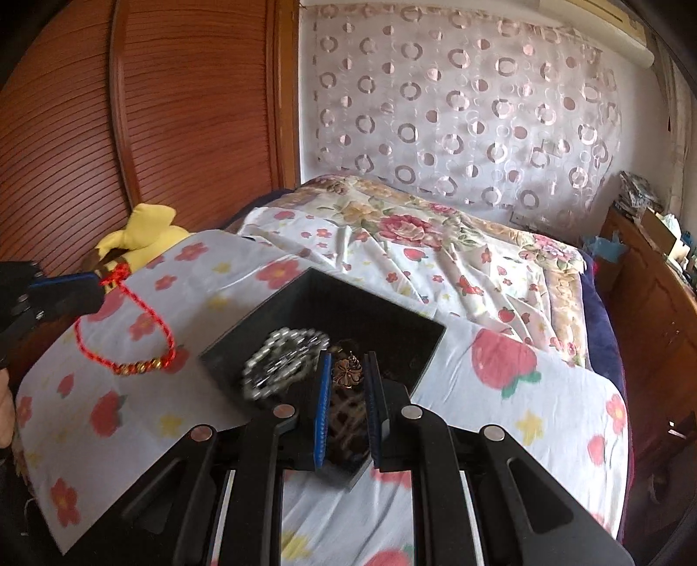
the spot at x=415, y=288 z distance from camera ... 0.719 m
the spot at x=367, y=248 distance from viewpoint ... 0.847 m
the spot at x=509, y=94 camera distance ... 1.105 m
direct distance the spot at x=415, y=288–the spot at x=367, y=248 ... 0.218 m
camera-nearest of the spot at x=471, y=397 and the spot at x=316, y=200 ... the spot at x=471, y=397
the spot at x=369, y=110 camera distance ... 1.612 m
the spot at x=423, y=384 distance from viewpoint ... 0.211 m
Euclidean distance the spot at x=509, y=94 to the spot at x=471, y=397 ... 1.868 m
